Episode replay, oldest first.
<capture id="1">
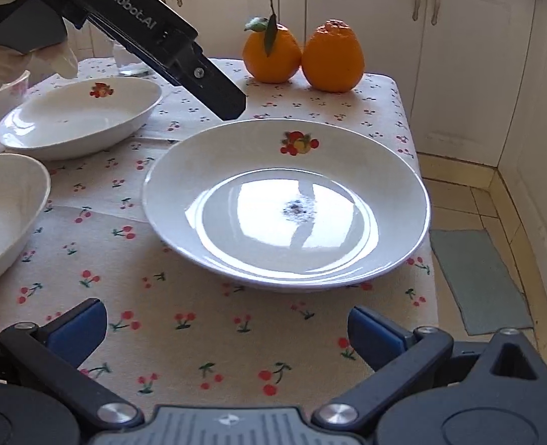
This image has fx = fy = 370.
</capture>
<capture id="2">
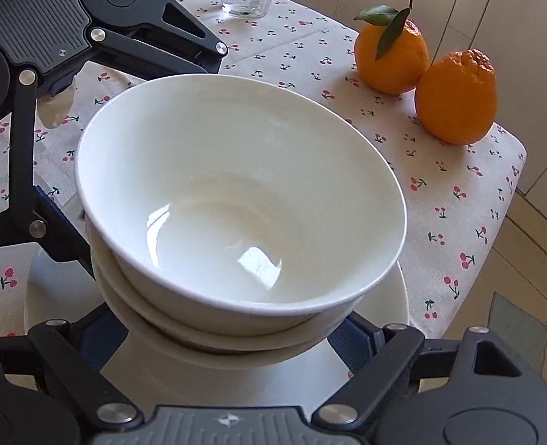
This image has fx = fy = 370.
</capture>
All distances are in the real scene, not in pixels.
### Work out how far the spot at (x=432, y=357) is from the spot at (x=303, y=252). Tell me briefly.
They're about 6.2 cm apart.

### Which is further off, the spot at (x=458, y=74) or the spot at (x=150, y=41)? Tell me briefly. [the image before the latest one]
The spot at (x=458, y=74) is the farther one.

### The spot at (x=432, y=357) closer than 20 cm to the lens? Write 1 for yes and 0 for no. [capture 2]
1

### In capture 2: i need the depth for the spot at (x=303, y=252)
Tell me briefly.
Its depth is about 13.4 cm.

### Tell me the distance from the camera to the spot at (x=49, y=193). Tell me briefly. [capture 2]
Maybe 23.0 cm.

